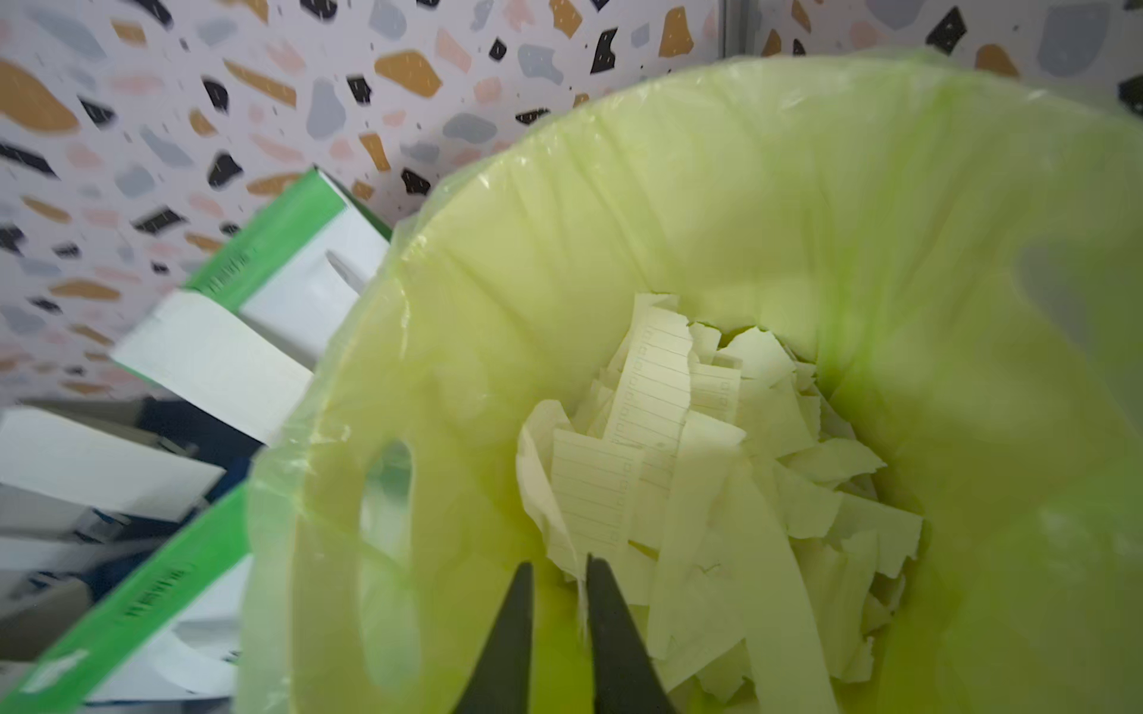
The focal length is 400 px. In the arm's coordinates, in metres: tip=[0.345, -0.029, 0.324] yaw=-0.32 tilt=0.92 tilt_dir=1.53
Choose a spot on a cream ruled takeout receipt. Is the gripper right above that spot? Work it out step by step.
Cream ruled takeout receipt: pixel (700, 477)
Spot straight below the gripper: (661, 557)
Gap right in the picture ≈ 0.027 m
Gap up in the picture ≈ 0.042 m
Picture right, in the arm's axes = (cos(yaw), sin(yaw)) = (cos(-0.32), sin(-0.32)) = (0.949, -0.315)
Picture up, in the arm's axes = (-sin(yaw), cos(yaw)) = (0.315, 0.949)
Move = gap right × picture right + gap up × picture up = 0.027 × (0.949, -0.315) + 0.042 × (0.315, 0.949) = (0.039, 0.031) m
Target = tip + move = (0.345, -0.029) + (0.039, 0.031) = (0.384, 0.002) m
Length of the move = √(0.039² + 0.031²) = 0.050 m
Lined up (within 0.02 m)? 0.050 ≥ 0.02, so no
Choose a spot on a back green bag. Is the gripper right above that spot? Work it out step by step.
Back green bag: pixel (902, 212)
Spot straight below the gripper: (661, 557)
Gap right in the picture ≈ 0.110 m
Gap up in the picture ≈ 0.110 m
Picture right, in the arm's axes = (cos(yaw), sin(yaw)) = (cos(-0.32), sin(-0.32)) = (0.949, -0.315)
Picture up, in the arm's axes = (-sin(yaw), cos(yaw)) = (0.315, 0.949)
Move = gap right × picture right + gap up × picture up = 0.110 × (0.949, -0.315) + 0.110 × (0.315, 0.949) = (0.139, 0.070) m
Target = tip + move = (0.345, -0.029) + (0.139, 0.070) = (0.484, 0.041) m
Length of the move = √(0.139² + 0.070²) = 0.156 m
Lined up (within 0.02 m)? 0.156 ≥ 0.02, so no
